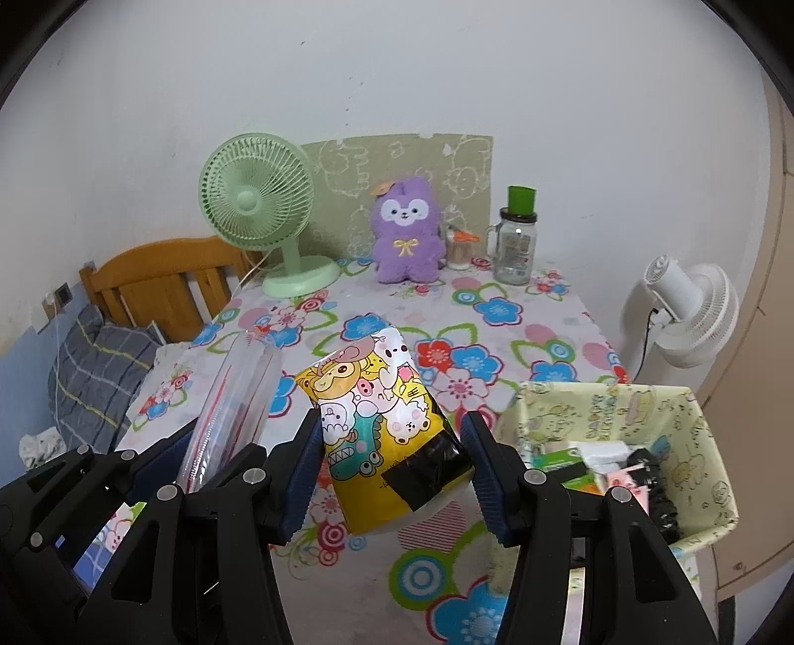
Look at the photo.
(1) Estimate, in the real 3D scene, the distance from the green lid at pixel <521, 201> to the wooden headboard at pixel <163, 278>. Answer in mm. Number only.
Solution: 989
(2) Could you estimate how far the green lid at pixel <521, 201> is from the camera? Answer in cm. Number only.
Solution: 46.7
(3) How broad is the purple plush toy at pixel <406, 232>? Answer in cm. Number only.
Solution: 12.5
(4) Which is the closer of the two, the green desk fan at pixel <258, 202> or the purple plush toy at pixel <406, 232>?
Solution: green desk fan
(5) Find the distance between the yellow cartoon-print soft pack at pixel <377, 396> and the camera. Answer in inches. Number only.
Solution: 4.5
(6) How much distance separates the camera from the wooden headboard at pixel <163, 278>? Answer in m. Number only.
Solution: 0.745
